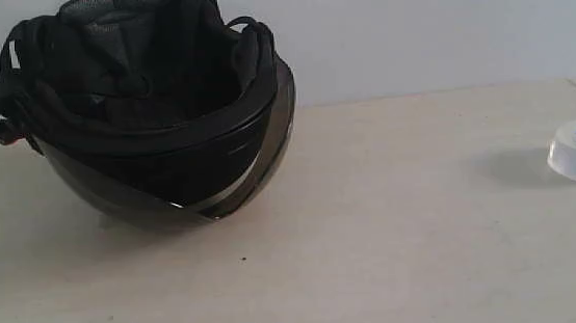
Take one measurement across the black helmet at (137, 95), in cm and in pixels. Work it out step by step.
Actual size ≈ 26.0 cm
Edge pixels: (10, 32), (278, 165)
Size in pixels = √((278 − 10)² + (165 − 32)²) = 299 px
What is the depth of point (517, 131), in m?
0.567
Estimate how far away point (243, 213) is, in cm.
48.8
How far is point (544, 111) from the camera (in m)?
0.598
